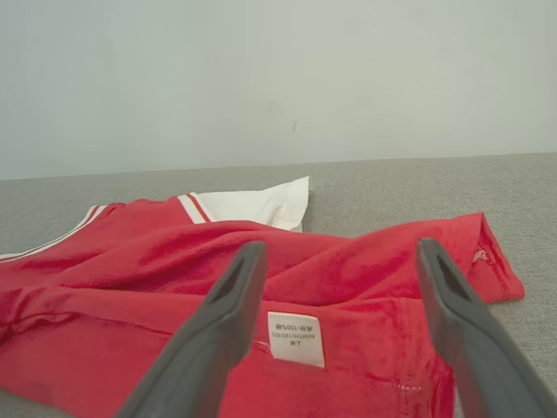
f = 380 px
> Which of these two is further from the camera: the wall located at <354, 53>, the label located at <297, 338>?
The wall.
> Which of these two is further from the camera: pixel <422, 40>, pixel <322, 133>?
Pixel <322, 133>.
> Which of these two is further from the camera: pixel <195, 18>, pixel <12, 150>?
Pixel <12, 150>.
